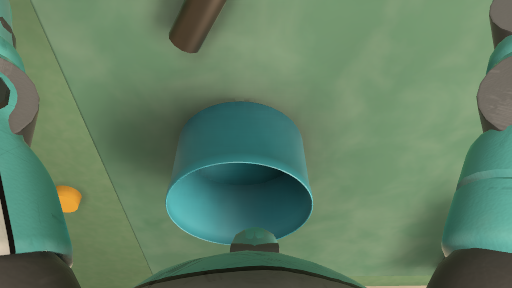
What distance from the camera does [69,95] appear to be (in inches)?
48.68

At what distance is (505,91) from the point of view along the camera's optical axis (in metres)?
0.07

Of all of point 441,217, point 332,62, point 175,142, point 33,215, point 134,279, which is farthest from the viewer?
point 134,279

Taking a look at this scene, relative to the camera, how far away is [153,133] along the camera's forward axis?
0.987 ft

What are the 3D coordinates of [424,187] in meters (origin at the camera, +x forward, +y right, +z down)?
(0.355, 0.153, 0.039)

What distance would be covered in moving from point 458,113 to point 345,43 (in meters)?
0.11

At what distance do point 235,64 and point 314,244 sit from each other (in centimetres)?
25.0

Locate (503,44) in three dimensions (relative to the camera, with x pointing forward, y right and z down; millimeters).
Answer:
(82, 52, -21)

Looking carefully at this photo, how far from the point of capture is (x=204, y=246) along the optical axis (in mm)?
430

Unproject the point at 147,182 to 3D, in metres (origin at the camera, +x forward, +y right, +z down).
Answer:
(0.346, -0.096, 0.034)

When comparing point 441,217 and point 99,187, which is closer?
point 441,217

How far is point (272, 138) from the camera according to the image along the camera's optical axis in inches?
10.16

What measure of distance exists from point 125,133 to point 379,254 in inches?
12.34

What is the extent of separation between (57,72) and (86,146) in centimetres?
32.7

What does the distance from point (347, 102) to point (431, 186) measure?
0.451 feet

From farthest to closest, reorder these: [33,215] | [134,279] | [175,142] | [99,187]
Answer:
[134,279] → [99,187] → [175,142] → [33,215]

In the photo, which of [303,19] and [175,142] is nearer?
[303,19]

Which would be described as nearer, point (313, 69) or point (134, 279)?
point (313, 69)

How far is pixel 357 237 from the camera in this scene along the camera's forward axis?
1.377 ft

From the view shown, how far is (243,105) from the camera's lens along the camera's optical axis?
0.27 meters

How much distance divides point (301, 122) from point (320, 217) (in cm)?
13.5

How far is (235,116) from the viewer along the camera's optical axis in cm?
26.5

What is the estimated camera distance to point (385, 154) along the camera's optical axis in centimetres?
32.2
